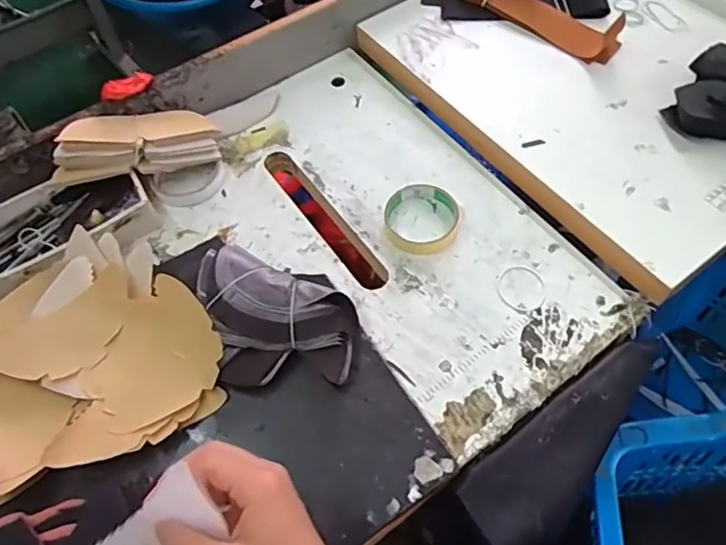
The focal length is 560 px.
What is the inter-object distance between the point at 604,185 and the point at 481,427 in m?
0.301

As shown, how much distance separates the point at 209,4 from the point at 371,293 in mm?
1612

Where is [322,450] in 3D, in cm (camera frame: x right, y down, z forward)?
(-3.6, 15.7, 51.6)

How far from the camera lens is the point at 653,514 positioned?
0.684m

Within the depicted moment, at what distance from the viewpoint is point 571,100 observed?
68.0 centimetres

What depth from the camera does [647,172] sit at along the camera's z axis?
61.7 centimetres

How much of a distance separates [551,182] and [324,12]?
0.379 metres

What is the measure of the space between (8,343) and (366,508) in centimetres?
36.7

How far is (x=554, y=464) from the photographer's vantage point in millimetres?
525

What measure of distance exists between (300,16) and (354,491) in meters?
0.579

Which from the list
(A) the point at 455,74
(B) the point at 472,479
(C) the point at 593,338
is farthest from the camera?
(A) the point at 455,74

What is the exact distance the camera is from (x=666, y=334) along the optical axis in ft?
3.440

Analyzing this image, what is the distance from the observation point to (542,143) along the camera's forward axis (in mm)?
649

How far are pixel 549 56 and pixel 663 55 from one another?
146 millimetres

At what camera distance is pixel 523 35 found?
2.448 feet

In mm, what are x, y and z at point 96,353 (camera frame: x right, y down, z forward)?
(-250, 75, 546)

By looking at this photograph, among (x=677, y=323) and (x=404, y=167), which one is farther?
(x=677, y=323)

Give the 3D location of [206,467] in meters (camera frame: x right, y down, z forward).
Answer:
(-0.089, 0.111, 0.335)

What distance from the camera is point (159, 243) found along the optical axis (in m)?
0.656

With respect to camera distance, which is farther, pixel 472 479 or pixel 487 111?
pixel 487 111

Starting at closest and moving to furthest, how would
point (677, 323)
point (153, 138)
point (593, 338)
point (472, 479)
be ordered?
point (472, 479) → point (593, 338) → point (153, 138) → point (677, 323)

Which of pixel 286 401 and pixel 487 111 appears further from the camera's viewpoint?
pixel 487 111

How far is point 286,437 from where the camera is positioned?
20.59 inches
